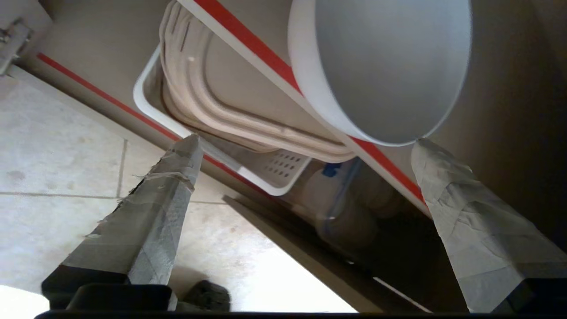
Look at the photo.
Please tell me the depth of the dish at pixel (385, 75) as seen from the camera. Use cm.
18.5 cm
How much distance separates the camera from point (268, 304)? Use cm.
79.7 cm
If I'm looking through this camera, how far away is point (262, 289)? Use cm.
78.1 cm
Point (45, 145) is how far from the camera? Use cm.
51.7 cm
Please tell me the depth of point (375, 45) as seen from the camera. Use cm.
18.5 cm
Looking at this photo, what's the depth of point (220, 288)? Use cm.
64.6 cm
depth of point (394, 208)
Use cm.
55.7 cm
